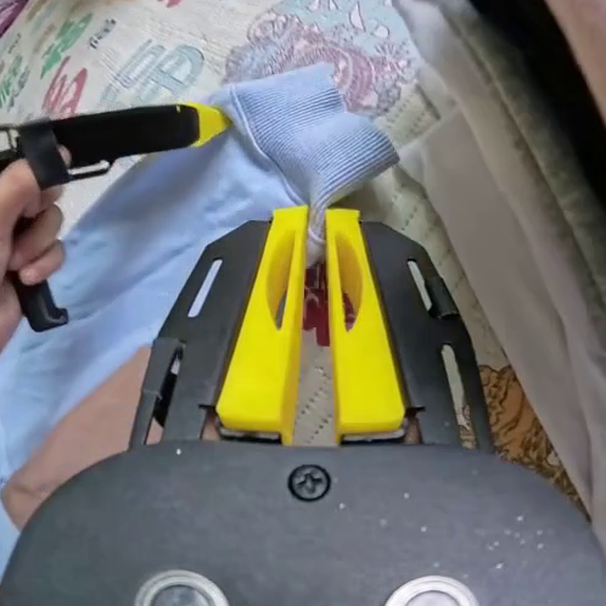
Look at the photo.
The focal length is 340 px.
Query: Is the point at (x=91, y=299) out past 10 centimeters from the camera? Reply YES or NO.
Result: YES
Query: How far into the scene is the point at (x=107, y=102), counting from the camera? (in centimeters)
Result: 29.9 centimeters
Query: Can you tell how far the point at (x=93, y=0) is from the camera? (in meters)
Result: 0.394 meters
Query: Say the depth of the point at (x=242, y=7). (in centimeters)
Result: 23.5 centimeters
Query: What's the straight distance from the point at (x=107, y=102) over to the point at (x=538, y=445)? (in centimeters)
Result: 46.6 centimeters
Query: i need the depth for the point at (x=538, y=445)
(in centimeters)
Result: 14.6 centimeters
